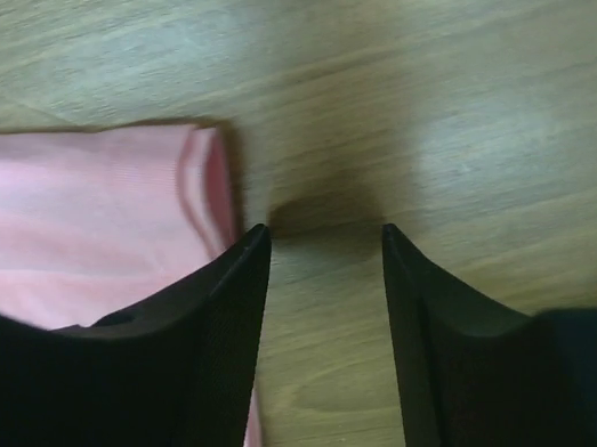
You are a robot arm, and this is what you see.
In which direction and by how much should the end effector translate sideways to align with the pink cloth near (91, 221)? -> left 8.1 cm
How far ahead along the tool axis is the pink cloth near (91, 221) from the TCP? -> roughly 0.7 cm
